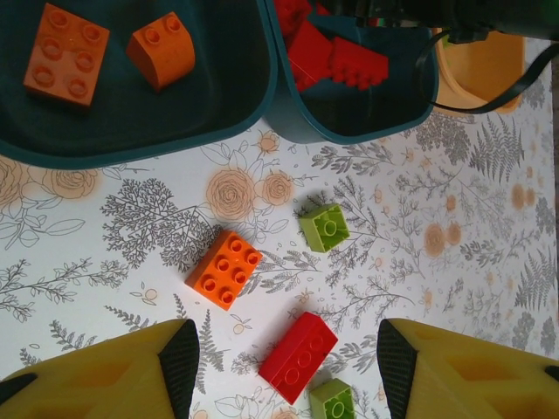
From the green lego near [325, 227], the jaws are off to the left as seen in the photo.
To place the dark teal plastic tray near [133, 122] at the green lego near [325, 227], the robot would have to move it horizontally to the right in the image.
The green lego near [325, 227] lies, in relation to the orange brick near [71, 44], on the right side of it in the image.
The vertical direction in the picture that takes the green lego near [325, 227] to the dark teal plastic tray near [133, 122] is up.
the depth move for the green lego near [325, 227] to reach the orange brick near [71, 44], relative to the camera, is closer
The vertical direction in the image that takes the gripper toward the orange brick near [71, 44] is up.
